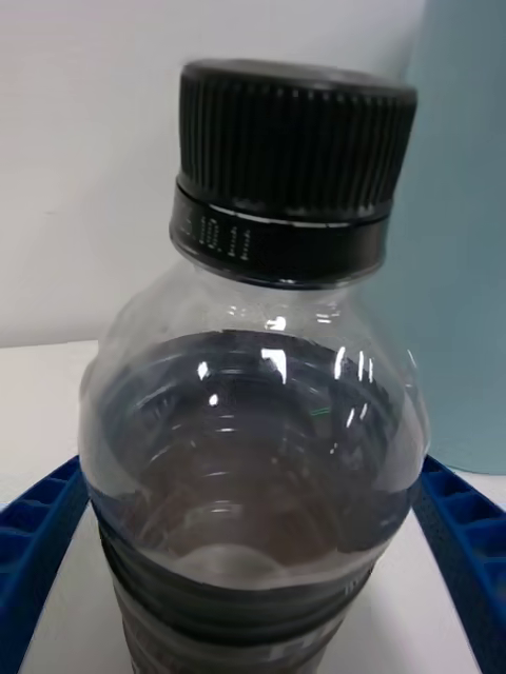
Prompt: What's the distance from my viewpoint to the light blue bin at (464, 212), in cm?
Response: around 16.3 cm

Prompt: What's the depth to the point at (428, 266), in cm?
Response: around 18.4 cm

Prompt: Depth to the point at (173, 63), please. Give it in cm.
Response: around 22.0 cm

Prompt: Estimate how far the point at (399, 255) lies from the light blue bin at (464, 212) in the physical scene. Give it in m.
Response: around 0.039 m

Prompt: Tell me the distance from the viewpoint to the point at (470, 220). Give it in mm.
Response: around 163 mm

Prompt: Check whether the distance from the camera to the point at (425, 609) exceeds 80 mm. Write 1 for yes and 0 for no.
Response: 1

